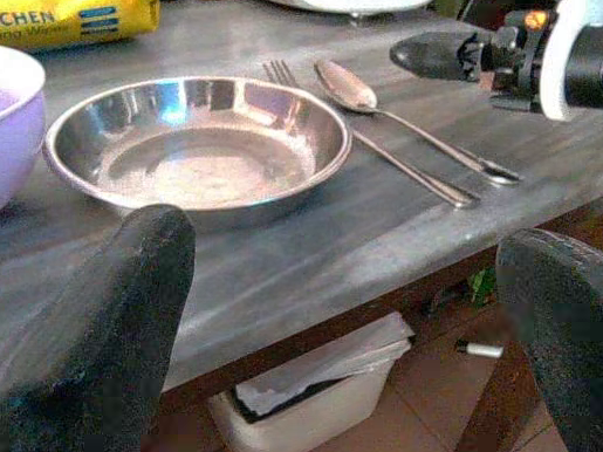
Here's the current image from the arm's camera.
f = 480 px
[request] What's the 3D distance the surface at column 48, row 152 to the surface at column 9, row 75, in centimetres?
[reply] Around 4.7 cm
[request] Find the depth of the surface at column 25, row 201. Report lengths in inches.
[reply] Around 9.5 in
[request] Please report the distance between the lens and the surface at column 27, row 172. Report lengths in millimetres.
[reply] Around 216 mm
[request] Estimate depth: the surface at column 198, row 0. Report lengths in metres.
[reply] Around 0.665 m
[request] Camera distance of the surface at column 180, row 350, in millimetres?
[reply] Around 180 mm
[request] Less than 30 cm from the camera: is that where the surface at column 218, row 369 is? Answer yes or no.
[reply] Yes
